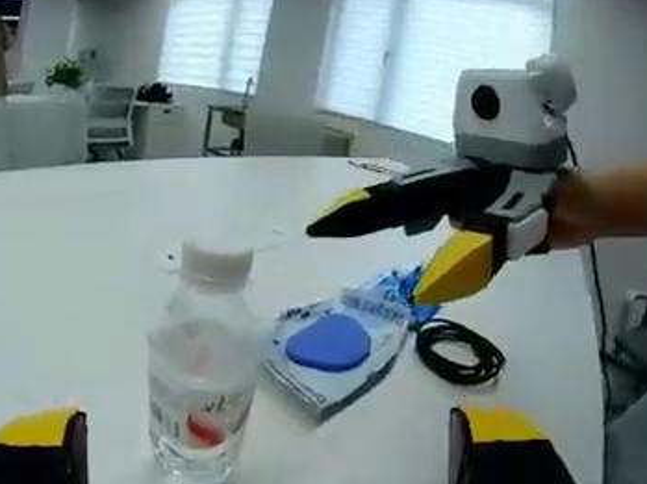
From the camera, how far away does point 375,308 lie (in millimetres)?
479

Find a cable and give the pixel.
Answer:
[458, 351]

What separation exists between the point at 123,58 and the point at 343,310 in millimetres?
5501

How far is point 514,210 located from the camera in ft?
0.626

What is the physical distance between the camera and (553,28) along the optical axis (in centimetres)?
197.8

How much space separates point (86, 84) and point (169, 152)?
1.037 metres

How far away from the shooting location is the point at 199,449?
188 millimetres

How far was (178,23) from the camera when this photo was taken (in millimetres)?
3803

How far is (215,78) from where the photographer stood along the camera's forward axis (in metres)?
3.634

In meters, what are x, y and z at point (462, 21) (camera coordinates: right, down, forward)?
(1.032, -1.530, 2.318)

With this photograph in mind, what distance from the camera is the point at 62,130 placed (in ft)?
3.027

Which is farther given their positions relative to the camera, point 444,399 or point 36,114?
point 36,114

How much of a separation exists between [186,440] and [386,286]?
0.420 m

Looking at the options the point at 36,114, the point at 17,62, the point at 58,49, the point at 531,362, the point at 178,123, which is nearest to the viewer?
the point at 531,362

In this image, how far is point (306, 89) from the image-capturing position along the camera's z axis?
308.3 centimetres

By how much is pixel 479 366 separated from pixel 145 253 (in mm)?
463

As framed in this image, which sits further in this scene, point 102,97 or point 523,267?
point 102,97

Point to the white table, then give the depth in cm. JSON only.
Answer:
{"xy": [17, 303], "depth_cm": 32.3}

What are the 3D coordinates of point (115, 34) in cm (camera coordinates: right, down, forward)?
(-292.9, -308.6, 453.2)
